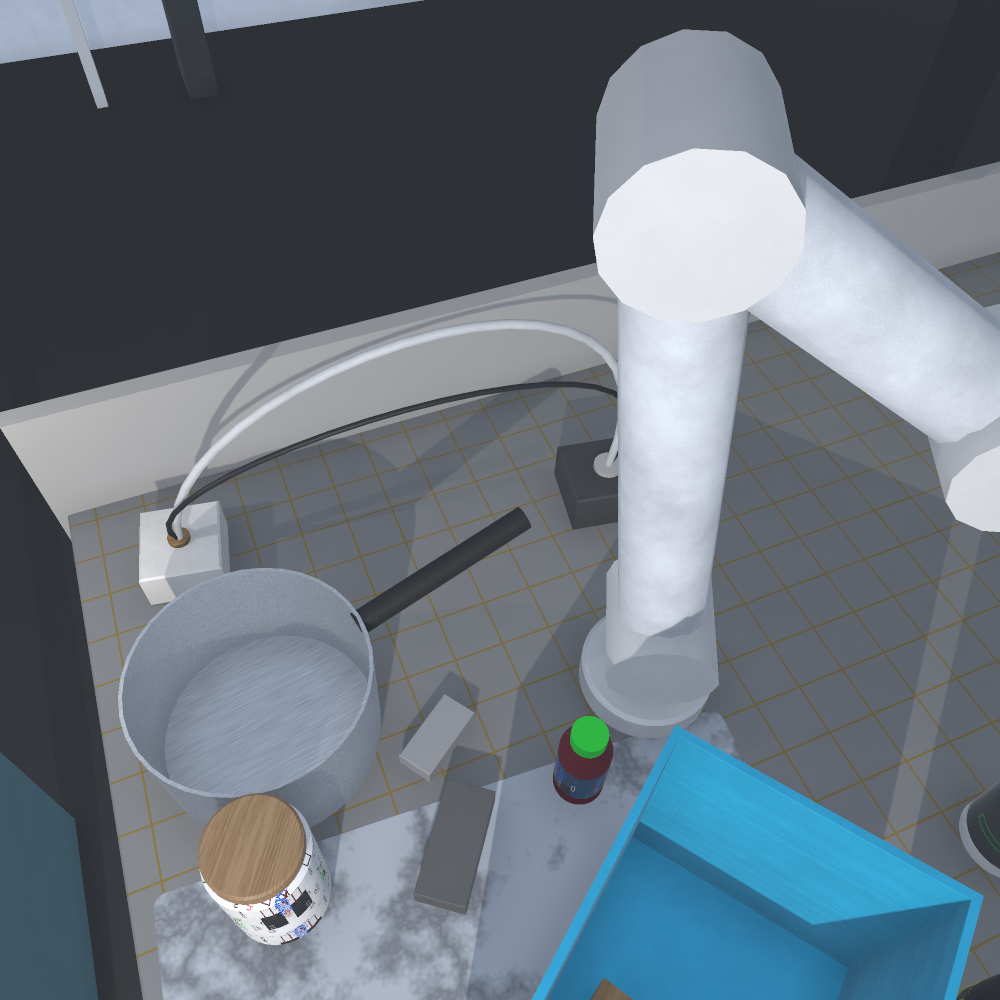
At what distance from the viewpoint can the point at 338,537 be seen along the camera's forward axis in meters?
0.938

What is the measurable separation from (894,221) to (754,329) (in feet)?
0.690

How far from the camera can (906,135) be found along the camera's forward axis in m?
1.895

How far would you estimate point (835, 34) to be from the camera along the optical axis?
3.240m

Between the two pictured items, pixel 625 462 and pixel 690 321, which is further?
pixel 625 462

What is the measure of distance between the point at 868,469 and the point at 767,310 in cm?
63.4

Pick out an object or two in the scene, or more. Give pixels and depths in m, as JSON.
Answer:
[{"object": "pot", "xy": [270, 683], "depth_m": 0.833}]

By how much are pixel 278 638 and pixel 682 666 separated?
38.6 cm

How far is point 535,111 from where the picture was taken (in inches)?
113.29

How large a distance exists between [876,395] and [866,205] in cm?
69.1

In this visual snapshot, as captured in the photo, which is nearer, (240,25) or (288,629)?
(288,629)

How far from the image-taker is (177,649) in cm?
79.2

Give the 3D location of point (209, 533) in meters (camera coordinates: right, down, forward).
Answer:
(-0.285, 0.033, 0.882)

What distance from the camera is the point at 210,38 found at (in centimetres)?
310.7

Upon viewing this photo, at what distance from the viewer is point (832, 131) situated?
2.851m

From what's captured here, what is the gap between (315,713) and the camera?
32.14 inches

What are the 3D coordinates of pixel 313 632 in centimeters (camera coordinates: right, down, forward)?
(-17.7, 12.6, 85.1)
